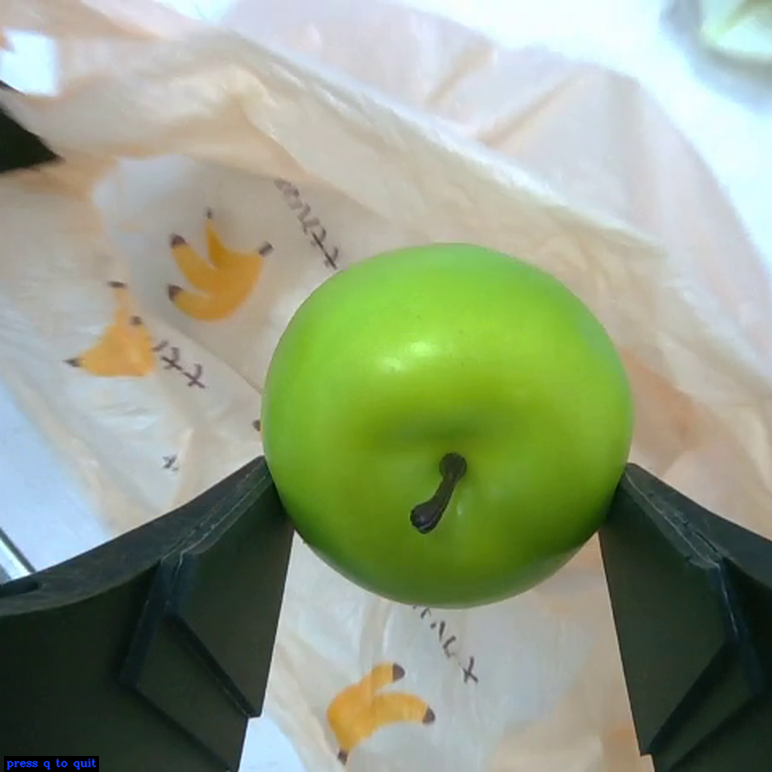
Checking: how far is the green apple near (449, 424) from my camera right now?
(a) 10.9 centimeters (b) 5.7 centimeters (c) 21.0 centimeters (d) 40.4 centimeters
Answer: (a) 10.9 centimeters
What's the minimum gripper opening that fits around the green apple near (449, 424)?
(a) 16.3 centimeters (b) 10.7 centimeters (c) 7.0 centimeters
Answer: (c) 7.0 centimeters
